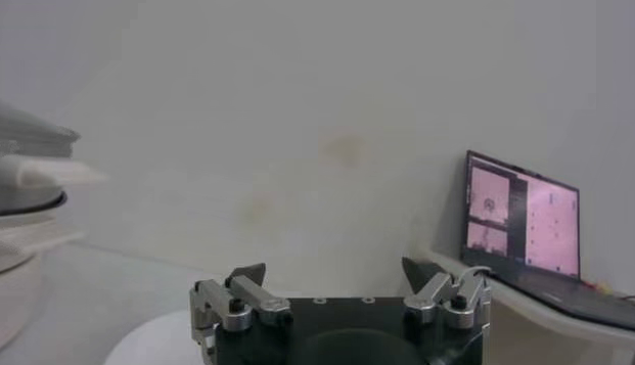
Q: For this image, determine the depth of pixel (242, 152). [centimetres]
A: 71.1
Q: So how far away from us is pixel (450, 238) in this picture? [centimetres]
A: 81.6
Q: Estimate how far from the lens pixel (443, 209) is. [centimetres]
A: 81.4
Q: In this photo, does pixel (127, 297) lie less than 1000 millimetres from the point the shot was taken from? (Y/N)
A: Y.
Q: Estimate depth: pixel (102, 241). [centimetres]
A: 64.8
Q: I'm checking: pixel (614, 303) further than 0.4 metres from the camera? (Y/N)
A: Y.
